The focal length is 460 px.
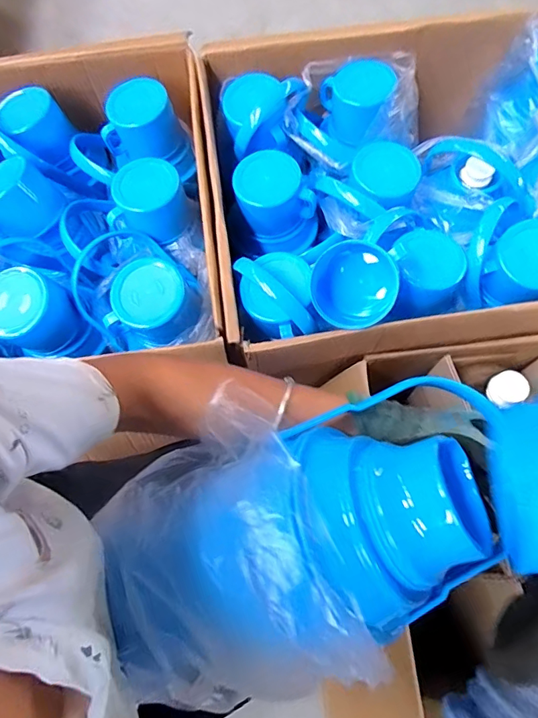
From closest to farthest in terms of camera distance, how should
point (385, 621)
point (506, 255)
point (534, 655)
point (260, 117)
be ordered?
point (534, 655) → point (385, 621) → point (506, 255) → point (260, 117)

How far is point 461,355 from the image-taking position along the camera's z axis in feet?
2.20

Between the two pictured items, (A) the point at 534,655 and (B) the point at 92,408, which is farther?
(B) the point at 92,408

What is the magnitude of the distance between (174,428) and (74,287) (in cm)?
38.0

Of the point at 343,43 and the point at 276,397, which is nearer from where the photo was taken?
the point at 276,397

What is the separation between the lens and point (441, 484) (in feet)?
0.96

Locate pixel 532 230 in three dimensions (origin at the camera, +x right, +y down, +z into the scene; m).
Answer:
(0.358, -0.174, 0.619)

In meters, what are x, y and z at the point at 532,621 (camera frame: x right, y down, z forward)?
(0.151, 0.150, 0.261)

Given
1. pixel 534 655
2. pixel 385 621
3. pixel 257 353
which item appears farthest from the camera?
pixel 257 353

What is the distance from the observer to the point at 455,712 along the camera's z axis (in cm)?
27.0

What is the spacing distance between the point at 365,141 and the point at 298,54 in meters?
0.21

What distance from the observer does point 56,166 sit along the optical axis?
30.37 inches

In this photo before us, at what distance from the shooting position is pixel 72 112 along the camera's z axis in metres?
0.79

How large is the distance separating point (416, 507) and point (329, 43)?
780mm

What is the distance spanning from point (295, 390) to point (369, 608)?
17.4 centimetres

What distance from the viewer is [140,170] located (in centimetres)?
68.7

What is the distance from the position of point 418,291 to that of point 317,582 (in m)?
0.46

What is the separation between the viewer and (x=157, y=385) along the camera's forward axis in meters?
0.37

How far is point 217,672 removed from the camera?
322 mm

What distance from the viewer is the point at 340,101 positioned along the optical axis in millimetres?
746

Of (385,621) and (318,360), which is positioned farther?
(318,360)

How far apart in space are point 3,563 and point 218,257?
45.7cm

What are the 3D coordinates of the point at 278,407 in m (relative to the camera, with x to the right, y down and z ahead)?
(0.008, 0.042, 0.391)
